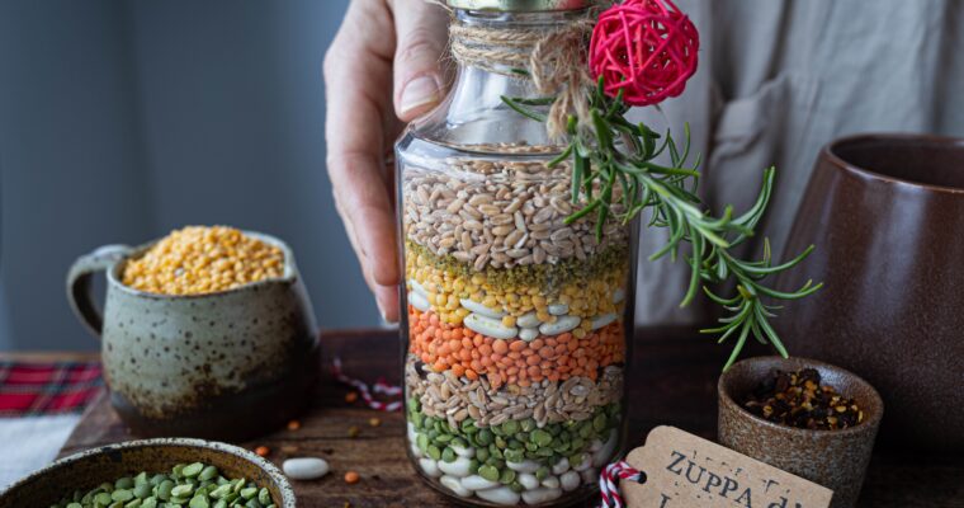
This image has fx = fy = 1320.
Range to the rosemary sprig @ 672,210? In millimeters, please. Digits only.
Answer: 485
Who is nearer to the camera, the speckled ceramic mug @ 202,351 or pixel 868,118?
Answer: speckled ceramic mug @ 202,351
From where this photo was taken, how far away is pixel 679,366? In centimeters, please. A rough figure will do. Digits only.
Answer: 70
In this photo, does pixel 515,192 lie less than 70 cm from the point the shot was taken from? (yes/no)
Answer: Yes.
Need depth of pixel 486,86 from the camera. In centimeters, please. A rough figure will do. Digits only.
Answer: 54
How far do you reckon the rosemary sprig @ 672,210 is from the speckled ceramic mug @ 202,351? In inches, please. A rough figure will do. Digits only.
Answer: 9
